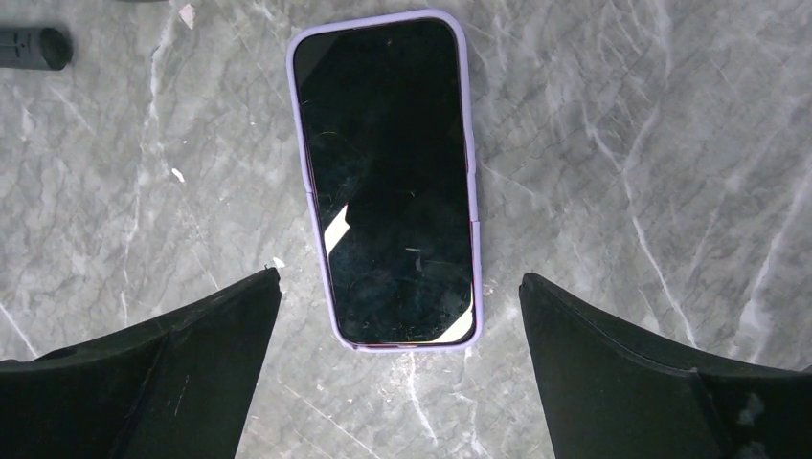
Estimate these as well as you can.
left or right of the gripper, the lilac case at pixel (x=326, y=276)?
left
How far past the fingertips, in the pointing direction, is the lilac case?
1.1 inches
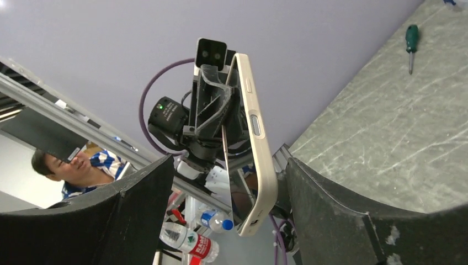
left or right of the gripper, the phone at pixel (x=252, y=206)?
right
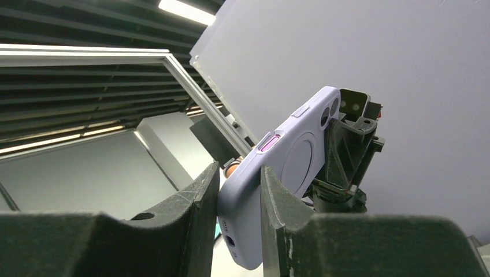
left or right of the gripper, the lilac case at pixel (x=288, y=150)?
right
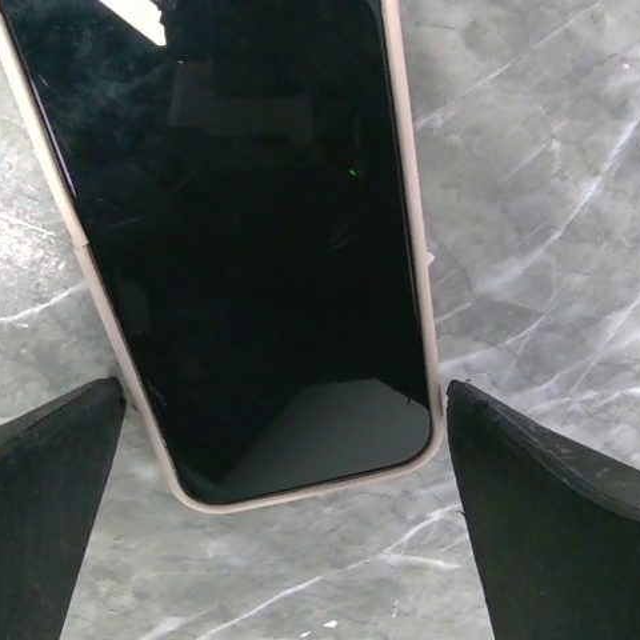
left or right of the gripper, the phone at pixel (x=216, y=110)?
left
